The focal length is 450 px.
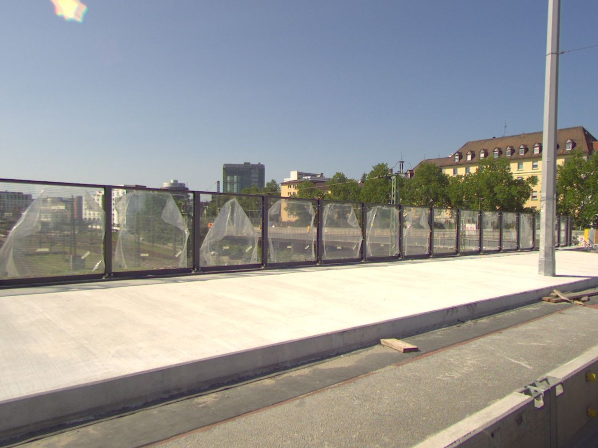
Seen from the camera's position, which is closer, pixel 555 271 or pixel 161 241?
pixel 161 241

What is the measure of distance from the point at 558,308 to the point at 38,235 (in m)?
9.99

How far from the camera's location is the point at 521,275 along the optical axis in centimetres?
1184

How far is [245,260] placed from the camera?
36.6ft

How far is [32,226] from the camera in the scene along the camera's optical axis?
790 centimetres

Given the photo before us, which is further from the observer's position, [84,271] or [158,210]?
[158,210]

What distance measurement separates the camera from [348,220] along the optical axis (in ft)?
44.8

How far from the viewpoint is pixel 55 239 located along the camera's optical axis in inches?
322

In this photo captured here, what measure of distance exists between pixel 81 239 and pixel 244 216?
12.6 ft

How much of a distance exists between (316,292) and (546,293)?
553 cm

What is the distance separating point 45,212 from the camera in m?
8.08

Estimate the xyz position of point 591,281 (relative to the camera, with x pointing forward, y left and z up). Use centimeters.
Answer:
(1226, -781, -147)

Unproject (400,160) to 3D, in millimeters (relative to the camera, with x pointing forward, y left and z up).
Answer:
(34467, -7723, 4665)

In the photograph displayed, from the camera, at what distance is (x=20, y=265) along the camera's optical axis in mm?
7819

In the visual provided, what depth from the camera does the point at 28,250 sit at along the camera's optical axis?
25.7 ft

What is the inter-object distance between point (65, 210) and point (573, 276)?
40.8 ft

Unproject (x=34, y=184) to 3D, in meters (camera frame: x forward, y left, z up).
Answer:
(8.01, 4.86, 0.70)

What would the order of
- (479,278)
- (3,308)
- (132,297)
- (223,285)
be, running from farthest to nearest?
(479,278), (223,285), (132,297), (3,308)

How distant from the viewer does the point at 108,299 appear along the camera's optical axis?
6826 millimetres

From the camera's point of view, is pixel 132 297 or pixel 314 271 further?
pixel 314 271

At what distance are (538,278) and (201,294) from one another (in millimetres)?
8674

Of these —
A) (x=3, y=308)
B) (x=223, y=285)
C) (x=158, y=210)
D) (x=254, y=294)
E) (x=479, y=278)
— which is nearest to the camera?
(x=3, y=308)

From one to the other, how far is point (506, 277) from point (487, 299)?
11.4ft
